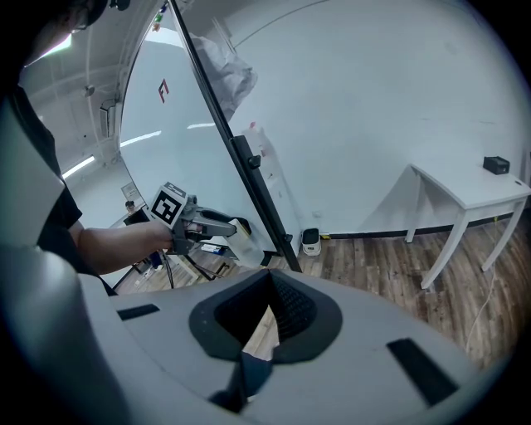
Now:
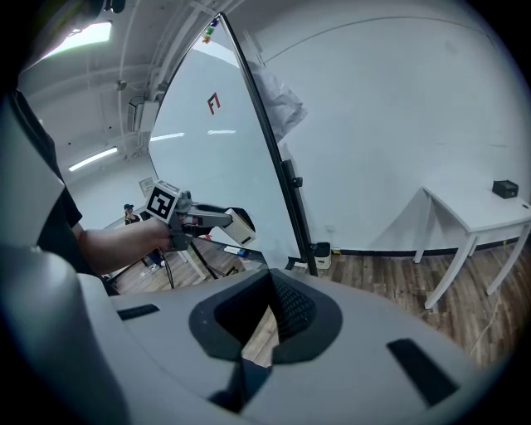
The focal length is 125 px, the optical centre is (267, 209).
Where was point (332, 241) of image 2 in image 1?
[320, 226]
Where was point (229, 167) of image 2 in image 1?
[185, 156]
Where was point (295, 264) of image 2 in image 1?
[272, 258]
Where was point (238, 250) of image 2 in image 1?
[215, 247]
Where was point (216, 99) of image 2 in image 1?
[165, 85]
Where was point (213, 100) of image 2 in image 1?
[163, 87]
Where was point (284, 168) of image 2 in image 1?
[235, 146]
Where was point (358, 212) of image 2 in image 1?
[344, 194]
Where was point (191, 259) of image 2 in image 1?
[181, 261]
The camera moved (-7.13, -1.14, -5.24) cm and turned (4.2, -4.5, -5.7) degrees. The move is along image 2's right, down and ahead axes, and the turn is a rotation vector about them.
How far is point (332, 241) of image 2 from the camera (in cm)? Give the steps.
In image 1: (320, 226)
Lens distortion: small
Corrected for the turn = (320, 226) rotated by (-4.2, 4.5, 5.7) degrees = (330, 242)
Disparity in x = 330 - 332 = -2 px, too small to triangulate
Depth ≈ 129.8 cm
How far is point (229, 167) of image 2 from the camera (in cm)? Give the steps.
In image 1: (185, 156)
Lens distortion: too large to triangulate
Depth ≈ 38.8 cm
